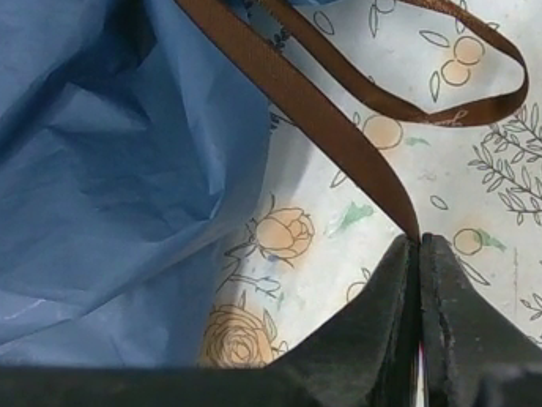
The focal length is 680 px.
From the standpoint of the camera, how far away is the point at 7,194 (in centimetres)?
17.9

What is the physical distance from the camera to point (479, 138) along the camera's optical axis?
0.197 metres

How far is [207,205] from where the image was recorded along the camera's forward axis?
0.583ft

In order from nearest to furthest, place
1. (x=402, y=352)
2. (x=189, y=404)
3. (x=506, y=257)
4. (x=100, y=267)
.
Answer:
(x=189, y=404)
(x=402, y=352)
(x=100, y=267)
(x=506, y=257)

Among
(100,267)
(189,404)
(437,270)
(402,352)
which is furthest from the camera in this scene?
(100,267)

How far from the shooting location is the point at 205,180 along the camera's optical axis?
17.9 centimetres

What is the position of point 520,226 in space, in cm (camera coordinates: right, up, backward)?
(7.3, -0.7, -19.1)

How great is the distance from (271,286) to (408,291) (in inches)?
4.48

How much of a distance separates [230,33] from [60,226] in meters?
0.060

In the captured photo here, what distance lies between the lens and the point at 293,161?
8.63 inches

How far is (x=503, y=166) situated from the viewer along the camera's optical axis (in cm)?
19.4

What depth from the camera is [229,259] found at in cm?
22.5

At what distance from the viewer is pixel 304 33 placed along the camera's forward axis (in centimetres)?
19.3

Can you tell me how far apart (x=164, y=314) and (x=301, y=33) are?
0.277 ft

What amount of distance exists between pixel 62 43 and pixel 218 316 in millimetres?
95

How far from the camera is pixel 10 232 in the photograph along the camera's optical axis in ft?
0.577

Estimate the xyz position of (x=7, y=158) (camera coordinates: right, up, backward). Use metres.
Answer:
(-0.061, 0.011, -0.180)

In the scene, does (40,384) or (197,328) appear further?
(197,328)

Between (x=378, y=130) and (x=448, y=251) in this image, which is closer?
(x=448, y=251)

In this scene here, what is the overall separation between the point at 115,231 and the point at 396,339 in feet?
0.327

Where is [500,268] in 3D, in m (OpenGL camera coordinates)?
(0.067, -0.020, -0.192)

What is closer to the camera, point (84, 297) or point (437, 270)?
point (437, 270)

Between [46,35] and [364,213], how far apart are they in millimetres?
98
